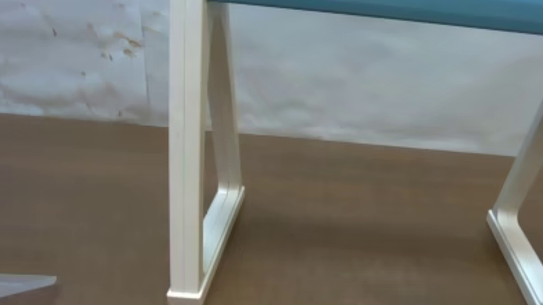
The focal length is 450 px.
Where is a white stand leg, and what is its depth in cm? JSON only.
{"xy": [199, 233], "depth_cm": 32.3}
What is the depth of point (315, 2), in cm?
27.5
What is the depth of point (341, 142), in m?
0.631
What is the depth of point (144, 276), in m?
0.362
